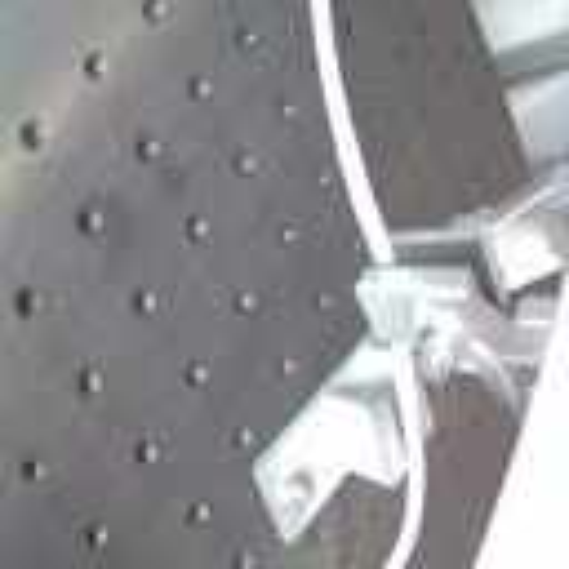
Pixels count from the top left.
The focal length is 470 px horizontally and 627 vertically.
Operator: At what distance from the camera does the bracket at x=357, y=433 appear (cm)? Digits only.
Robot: 16.9
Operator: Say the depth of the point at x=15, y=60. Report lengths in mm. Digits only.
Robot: 115
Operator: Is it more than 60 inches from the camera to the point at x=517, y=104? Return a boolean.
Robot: False
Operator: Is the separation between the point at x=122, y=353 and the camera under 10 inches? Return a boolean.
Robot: True
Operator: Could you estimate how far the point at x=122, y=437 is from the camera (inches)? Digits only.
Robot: 5.3
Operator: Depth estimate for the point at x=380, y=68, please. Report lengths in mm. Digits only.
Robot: 203
